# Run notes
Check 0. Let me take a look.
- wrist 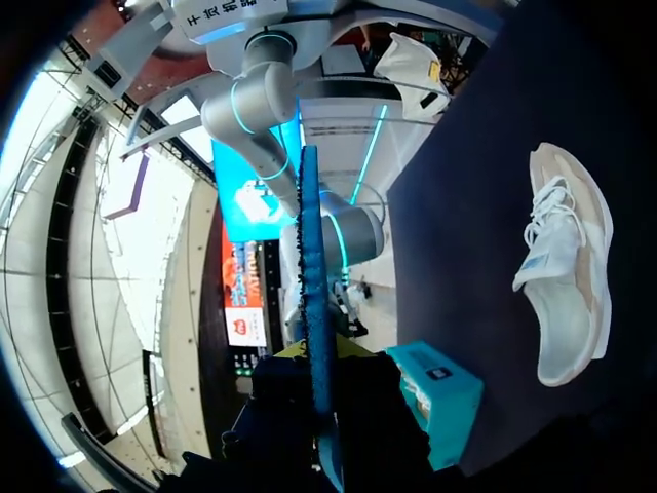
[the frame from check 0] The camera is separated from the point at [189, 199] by 16.2 ft.
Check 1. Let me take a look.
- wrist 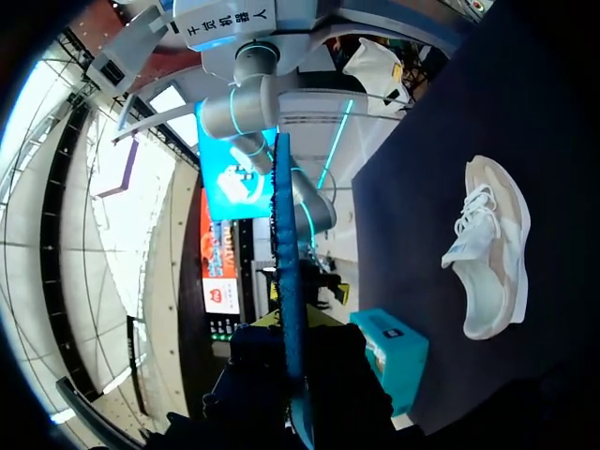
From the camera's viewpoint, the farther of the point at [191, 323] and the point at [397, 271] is the point at [191, 323].
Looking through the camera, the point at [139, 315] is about 13.5 ft away.
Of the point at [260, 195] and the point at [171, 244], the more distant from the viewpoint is the point at [171, 244].
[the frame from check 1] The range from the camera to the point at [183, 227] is 17.3 ft.
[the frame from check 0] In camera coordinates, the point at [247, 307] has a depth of 21.7 ft.
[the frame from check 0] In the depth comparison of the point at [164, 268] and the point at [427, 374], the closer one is the point at [427, 374].
